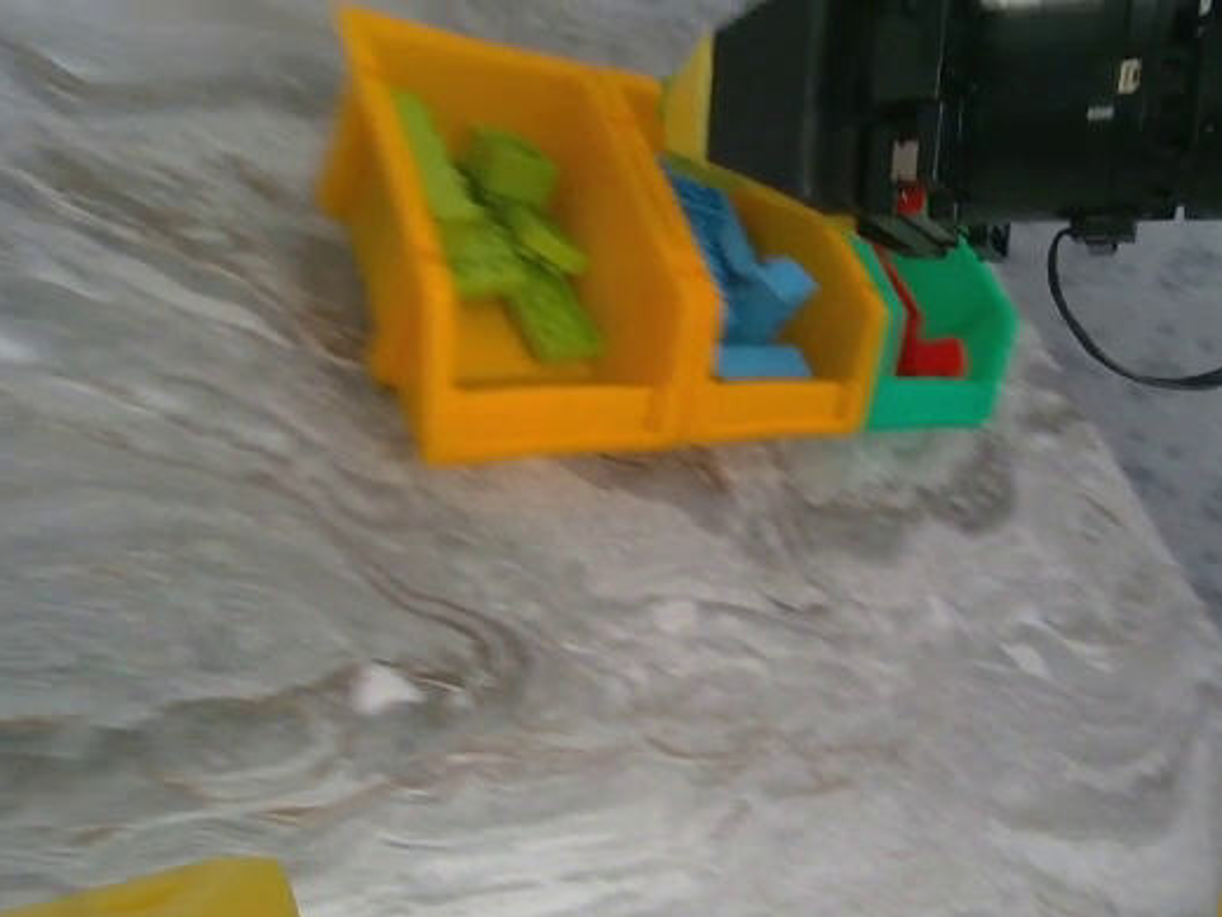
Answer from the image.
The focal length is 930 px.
[request] camera to the green container at <959, 299> distance pls
Use cm. Answer in a sentence.
[reply] The distance from the camera to the green container at <959, 299> is 57.1 cm.
[request] Estimate the camera's range to the lime green lego at <506, 165>. Use cm. Answer in a sentence.
[reply] From the lens, the lime green lego at <506, 165> is about 41.2 cm away.
[request] the lime green lego at <506, 165>, width
Use cm. Answer in a sentence.
[reply] The span of the lime green lego at <506, 165> from edge to edge is 4.3 cm.
[request] Please give distance of the lime green lego at <506, 165> from the green container at <959, 299>. Use cm. Answer in a sentence.
[reply] Measured point to point, the lime green lego at <506, 165> and the green container at <959, 299> are 28.9 cm apart.
